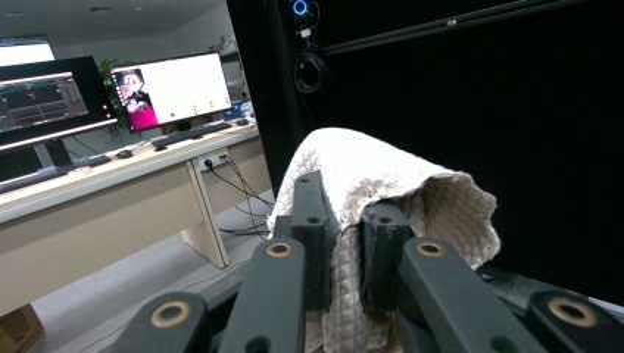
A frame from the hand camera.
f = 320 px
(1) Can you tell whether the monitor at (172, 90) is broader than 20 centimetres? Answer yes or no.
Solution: yes
